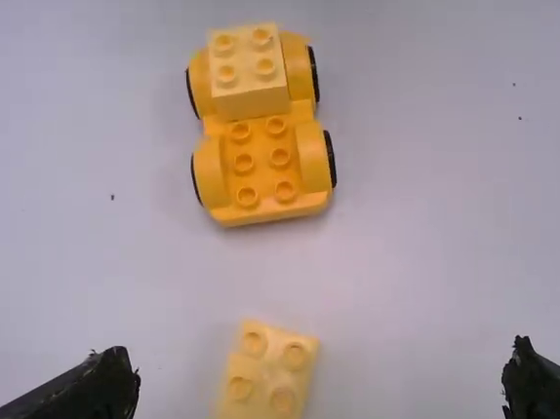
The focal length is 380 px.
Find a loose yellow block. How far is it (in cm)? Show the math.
Position in the image: (262, 394)
Edges: (222, 379), (306, 401)
Size in pixels = sqrt((306 - 222)^2 + (401 - 379)^2) = 87 px
Physical size ≈ 3.2 cm
Distance from the camera = focal length * physical size / size in pixels = 380 * 3.2 / 87 = 14.0 cm
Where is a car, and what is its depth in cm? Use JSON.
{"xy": [312, 154], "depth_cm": 15.5}
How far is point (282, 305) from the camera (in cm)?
16.7
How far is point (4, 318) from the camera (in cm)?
17.1
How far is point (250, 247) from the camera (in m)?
0.18
